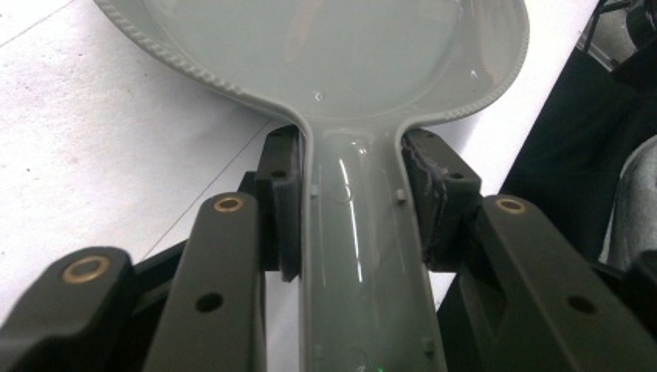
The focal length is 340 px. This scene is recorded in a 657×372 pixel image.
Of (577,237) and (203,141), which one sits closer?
(203,141)

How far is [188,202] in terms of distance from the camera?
12.8 cm

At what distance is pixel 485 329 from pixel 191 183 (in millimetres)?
110

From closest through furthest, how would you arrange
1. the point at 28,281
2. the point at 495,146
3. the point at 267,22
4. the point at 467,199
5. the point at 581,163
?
the point at 467,199, the point at 28,281, the point at 267,22, the point at 495,146, the point at 581,163

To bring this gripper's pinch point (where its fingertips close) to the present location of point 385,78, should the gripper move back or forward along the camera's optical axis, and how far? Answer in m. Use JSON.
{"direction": "forward", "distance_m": 0.036}

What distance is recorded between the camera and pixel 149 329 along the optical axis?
63 millimetres

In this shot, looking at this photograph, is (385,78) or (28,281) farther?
(385,78)

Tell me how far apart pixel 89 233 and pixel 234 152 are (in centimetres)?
5.9

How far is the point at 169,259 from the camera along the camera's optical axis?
0.073 meters

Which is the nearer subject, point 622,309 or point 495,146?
point 622,309

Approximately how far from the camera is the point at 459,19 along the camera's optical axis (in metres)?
0.165

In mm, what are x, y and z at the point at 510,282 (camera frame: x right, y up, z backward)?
(34, -18, -62)

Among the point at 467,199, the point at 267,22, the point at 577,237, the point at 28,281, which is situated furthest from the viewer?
the point at 577,237

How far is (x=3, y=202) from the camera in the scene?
4.45 inches

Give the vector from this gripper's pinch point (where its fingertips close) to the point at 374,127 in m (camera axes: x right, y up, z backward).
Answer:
(0.010, 0.015, -0.005)

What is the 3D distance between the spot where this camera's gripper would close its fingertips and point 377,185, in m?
0.014

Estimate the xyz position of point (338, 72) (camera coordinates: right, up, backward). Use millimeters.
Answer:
(4, 48, -140)

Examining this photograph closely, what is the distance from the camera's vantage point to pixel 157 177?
128 millimetres

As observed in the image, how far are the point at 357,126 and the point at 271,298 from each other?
0.072 m

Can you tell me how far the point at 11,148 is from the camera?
11.8 cm

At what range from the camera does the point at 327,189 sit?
3.82 inches

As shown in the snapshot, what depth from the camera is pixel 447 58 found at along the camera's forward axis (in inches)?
6.17

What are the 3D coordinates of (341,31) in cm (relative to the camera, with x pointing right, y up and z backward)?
(0.6, 6.9, -14.9)

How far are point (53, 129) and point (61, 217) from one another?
0.033 m

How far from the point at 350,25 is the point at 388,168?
0.084 m

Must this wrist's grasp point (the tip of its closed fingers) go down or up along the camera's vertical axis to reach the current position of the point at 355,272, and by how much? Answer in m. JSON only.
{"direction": "down", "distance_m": 0.026}

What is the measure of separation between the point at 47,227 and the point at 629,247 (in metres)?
0.357
